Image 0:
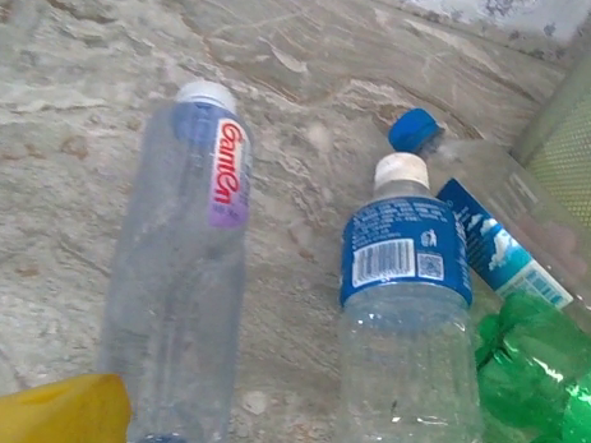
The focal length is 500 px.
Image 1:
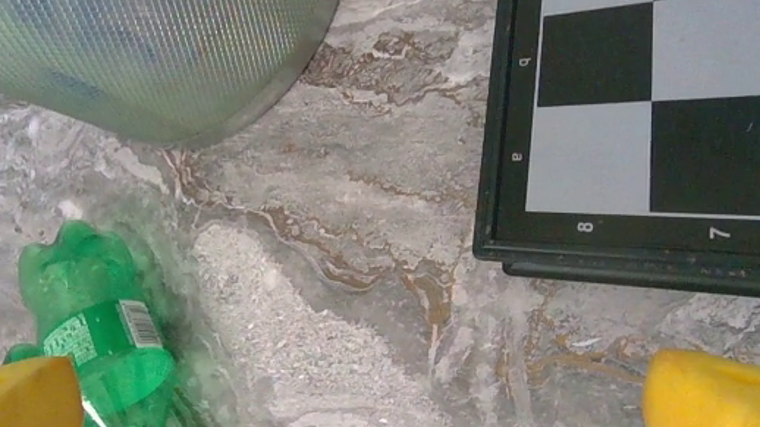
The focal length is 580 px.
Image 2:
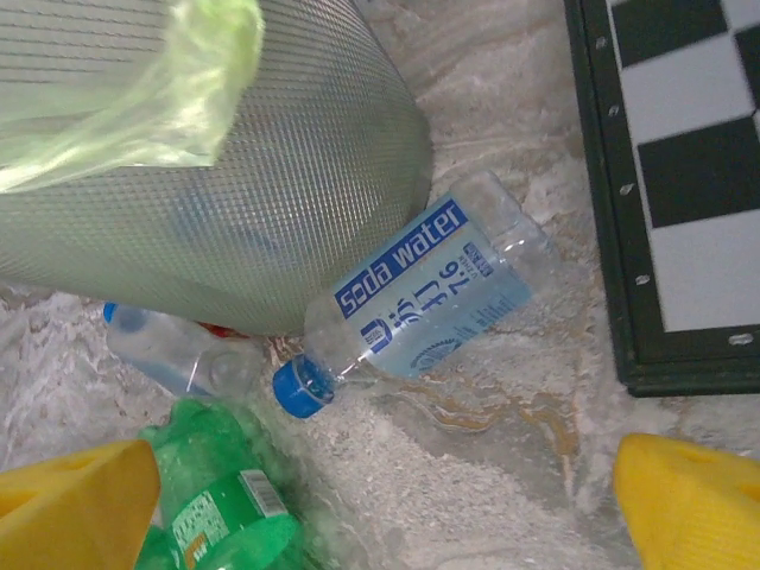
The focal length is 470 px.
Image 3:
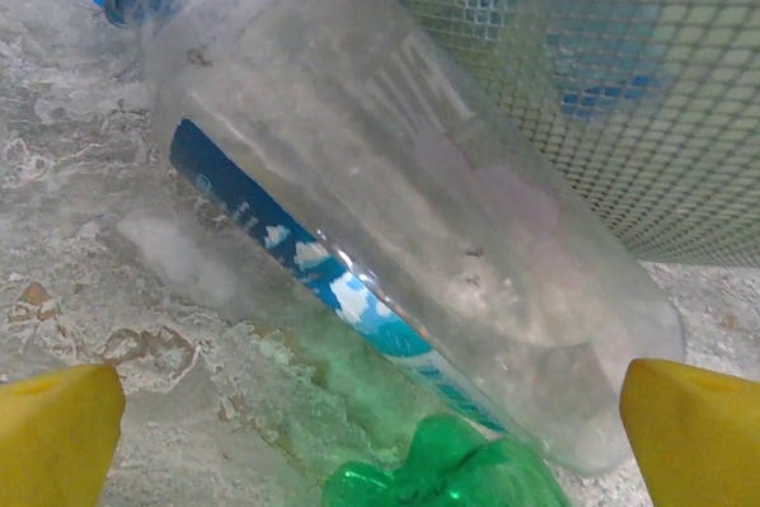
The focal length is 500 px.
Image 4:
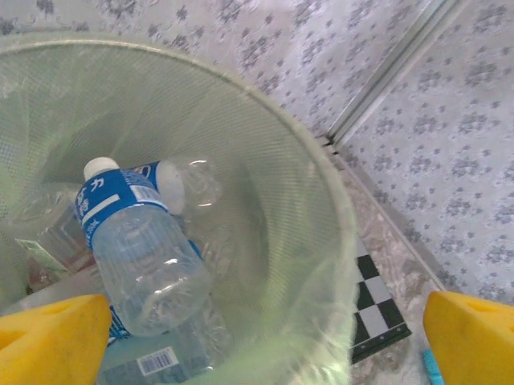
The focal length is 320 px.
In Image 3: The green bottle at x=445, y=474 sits 31 millimetres from the gripper's fingertips.
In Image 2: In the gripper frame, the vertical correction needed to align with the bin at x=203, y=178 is 30 millimetres up.
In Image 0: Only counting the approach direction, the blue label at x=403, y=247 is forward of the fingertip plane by 128 millimetres.
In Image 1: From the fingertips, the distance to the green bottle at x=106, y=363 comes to 230 millimetres.
